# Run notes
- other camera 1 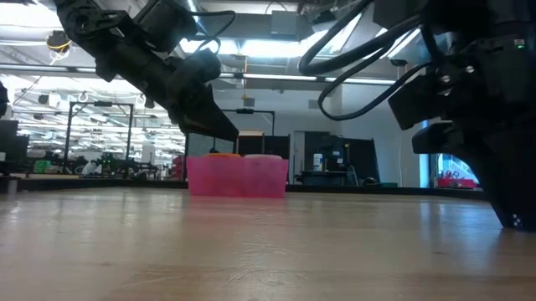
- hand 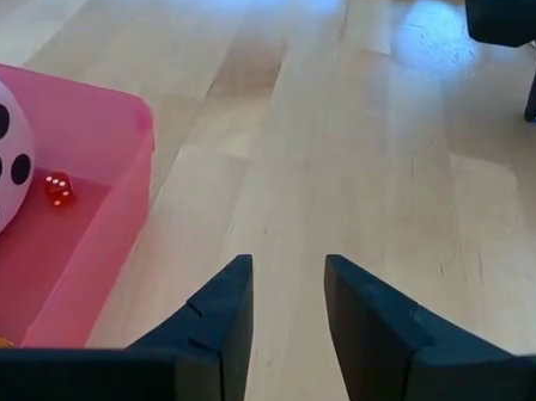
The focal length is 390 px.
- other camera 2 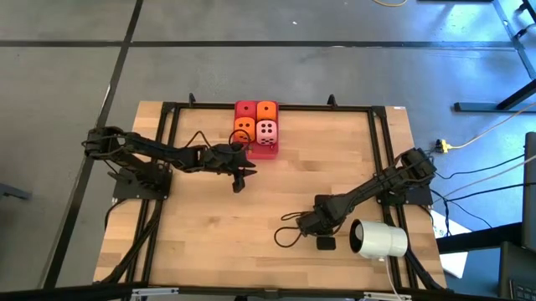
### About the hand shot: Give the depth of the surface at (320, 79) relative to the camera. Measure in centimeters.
Maybe 35 cm.

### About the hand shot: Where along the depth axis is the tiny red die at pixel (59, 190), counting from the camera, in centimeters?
It's about 21 cm away.

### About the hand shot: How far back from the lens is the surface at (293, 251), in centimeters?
Its depth is about 23 cm.

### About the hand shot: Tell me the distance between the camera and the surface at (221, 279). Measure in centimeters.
That's 9 cm.

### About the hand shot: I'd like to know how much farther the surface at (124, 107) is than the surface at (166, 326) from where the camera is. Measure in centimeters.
The surface at (124, 107) sits 13 cm further back.

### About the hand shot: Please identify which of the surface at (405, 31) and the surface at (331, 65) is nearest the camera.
I'd say the surface at (331, 65).

